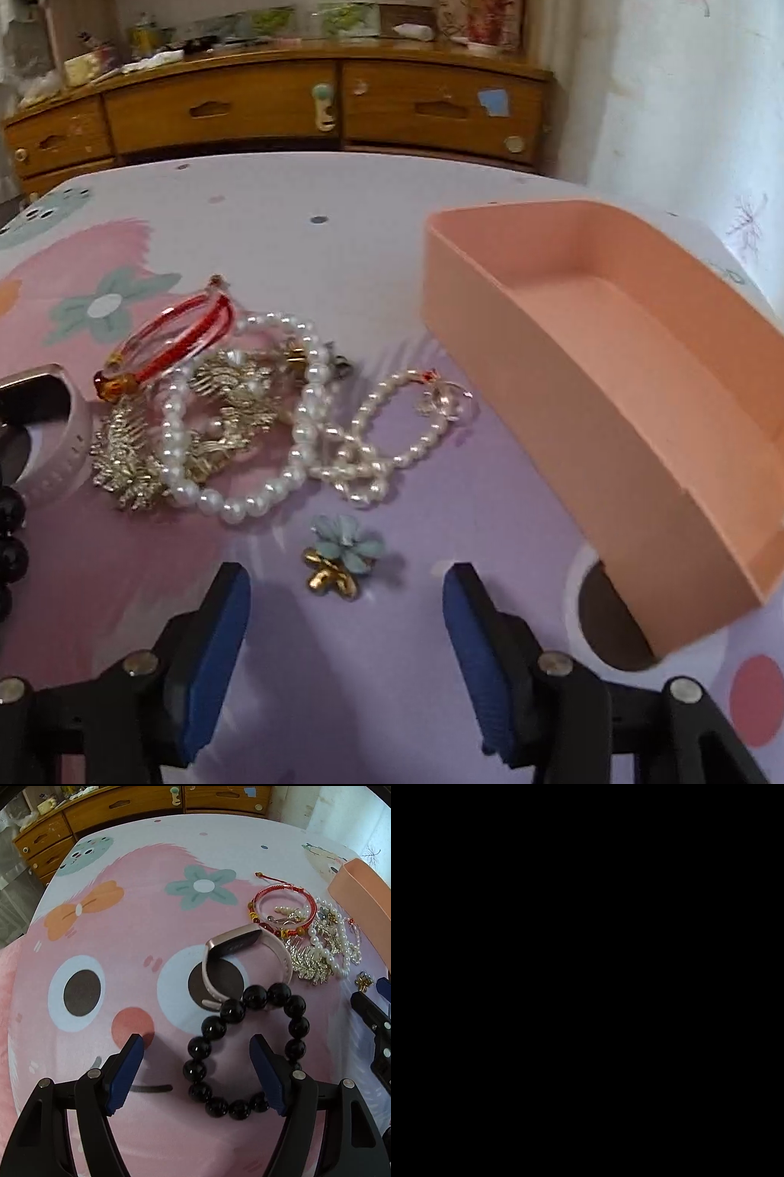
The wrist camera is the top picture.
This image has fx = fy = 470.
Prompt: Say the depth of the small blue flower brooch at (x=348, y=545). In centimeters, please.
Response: 12.8 cm

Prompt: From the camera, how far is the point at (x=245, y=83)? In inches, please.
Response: 26.3 in

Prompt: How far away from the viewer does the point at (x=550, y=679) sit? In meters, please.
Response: 0.065 m

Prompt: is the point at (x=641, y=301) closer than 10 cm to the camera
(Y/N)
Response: N

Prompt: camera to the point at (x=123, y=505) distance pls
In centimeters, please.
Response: 12.9 cm

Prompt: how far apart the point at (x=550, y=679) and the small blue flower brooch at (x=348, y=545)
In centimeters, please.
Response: 7.5 cm

